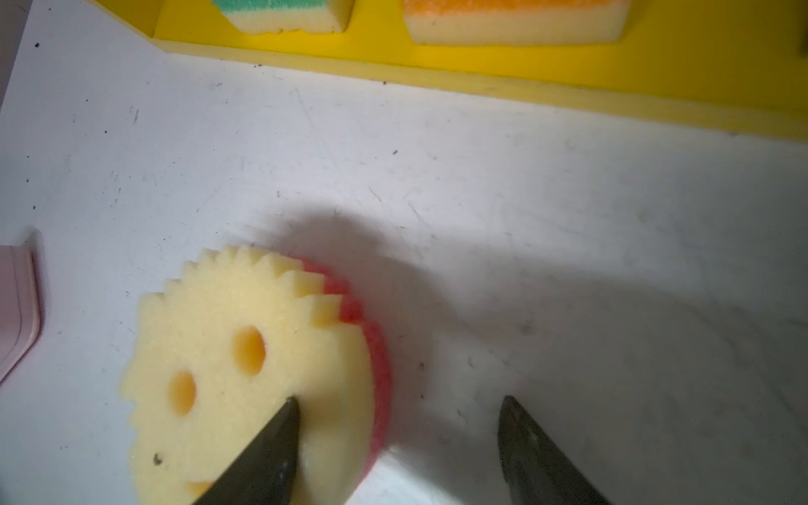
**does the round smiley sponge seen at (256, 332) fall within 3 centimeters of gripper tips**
no

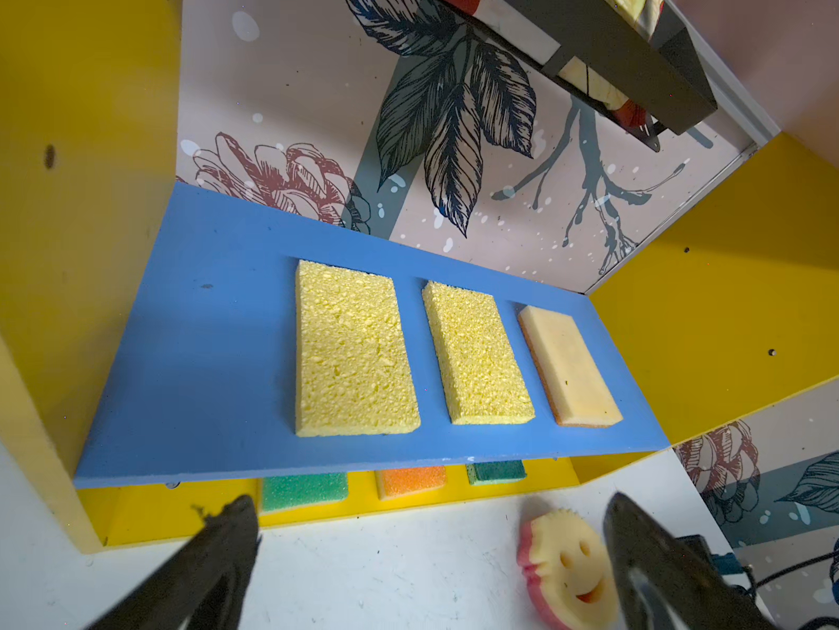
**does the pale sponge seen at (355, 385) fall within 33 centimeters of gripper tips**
yes

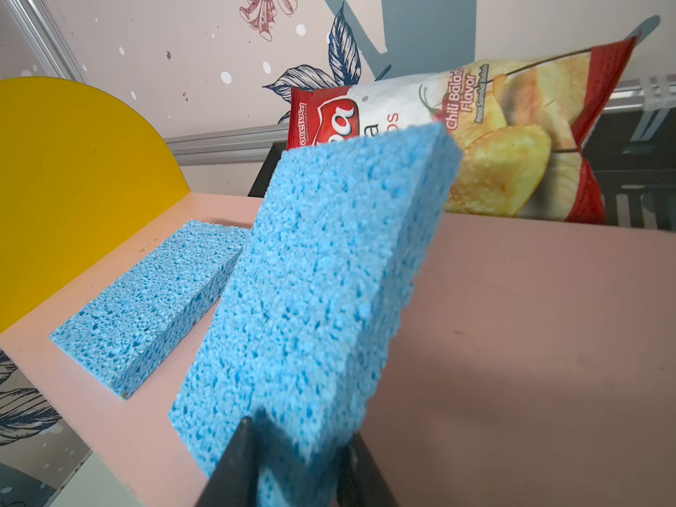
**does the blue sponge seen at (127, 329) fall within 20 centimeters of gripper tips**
yes

